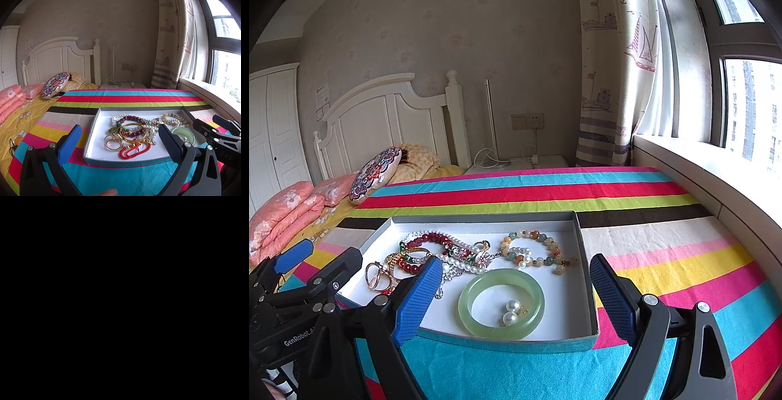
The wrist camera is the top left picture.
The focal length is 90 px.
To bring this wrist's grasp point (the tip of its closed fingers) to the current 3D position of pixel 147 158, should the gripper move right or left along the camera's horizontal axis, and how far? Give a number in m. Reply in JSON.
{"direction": "right", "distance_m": 0.054}

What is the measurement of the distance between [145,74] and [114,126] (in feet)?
3.422

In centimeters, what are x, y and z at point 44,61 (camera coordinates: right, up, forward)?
(-112.1, 55.7, 94.2)

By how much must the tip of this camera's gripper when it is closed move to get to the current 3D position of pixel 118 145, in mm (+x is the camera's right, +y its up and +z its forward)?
(-3, -66, 54)

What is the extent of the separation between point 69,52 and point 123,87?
0.826 meters

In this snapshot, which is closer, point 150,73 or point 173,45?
point 173,45

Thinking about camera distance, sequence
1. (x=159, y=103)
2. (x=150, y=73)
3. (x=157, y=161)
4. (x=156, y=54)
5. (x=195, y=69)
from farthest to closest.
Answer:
(x=150, y=73) → (x=156, y=54) → (x=195, y=69) → (x=159, y=103) → (x=157, y=161)

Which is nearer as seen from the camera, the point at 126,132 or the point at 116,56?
the point at 126,132

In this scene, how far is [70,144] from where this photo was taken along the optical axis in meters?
0.076

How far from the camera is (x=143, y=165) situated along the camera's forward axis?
138 mm

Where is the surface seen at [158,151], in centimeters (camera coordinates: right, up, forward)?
(8.4, -11.3, 16.5)

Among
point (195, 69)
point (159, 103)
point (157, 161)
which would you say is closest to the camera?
point (157, 161)

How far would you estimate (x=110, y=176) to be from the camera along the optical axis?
0.122m

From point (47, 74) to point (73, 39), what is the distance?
0.645 meters

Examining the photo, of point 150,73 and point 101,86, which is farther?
point 150,73

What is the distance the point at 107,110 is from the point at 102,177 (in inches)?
7.61

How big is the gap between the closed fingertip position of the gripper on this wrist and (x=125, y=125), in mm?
103

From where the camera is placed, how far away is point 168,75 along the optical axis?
30.99 inches

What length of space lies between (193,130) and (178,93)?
0.321 metres

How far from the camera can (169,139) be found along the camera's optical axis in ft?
0.258

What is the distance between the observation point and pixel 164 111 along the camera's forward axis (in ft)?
0.926

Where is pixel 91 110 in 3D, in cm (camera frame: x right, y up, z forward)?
(-10.1, -4.0, 31.8)

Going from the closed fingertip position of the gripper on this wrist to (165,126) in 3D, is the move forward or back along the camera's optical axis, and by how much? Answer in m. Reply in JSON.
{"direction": "back", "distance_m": 0.033}

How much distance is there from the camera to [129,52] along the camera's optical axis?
102.1cm

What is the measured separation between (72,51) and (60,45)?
23.2cm

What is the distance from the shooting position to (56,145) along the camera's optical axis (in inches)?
2.46

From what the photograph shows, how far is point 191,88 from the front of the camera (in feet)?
1.682
